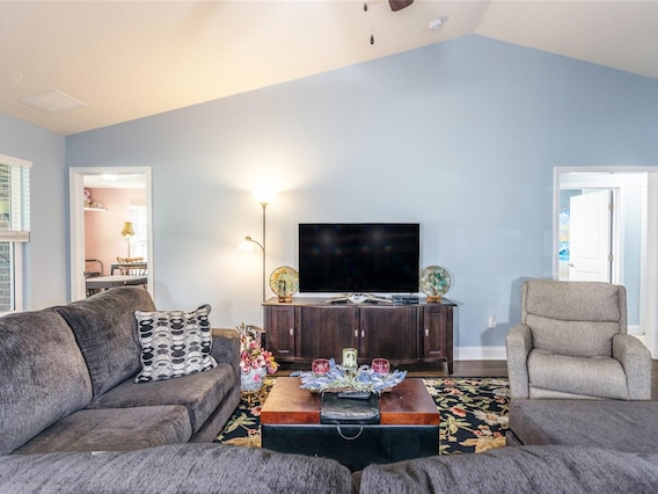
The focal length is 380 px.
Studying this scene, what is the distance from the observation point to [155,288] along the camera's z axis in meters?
4.17

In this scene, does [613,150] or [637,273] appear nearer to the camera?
[613,150]

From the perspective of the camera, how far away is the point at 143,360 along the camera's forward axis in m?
2.31

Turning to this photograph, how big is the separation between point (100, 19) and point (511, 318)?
4.32 metres

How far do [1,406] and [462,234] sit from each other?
372 centimetres

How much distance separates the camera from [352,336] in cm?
355

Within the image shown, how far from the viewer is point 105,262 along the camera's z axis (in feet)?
25.2

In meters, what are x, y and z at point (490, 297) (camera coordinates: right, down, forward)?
(1.73, 0.54, 3.94)

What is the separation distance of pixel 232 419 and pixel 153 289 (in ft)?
7.08

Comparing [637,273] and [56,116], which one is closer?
[56,116]

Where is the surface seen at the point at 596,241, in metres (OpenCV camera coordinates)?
(3.69, -0.07, 5.02)

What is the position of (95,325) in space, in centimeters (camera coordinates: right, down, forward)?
(-129, 43, 214)

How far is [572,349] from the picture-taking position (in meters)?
2.71

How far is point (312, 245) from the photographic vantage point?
385 centimetres

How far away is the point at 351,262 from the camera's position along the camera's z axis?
3.82 metres

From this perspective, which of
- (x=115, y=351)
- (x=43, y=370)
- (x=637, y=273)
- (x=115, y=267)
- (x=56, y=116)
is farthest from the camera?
(x=115, y=267)

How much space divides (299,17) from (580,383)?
3.31m

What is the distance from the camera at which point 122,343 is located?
2261 mm

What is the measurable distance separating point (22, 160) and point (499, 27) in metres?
4.73

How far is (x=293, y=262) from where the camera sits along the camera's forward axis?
4.07m

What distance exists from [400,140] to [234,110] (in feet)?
5.91

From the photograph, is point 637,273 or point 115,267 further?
point 115,267

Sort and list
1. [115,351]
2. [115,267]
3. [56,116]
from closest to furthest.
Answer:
[115,351]
[56,116]
[115,267]
